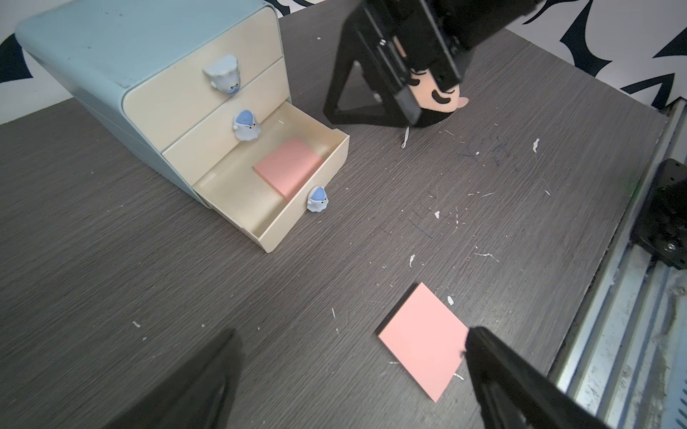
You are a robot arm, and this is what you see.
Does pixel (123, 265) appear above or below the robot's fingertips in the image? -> above
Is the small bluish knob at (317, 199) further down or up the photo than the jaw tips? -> up
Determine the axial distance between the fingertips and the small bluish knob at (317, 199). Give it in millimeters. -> 204 mm
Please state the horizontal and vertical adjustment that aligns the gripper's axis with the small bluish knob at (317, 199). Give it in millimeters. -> 39 mm left / 38 mm down
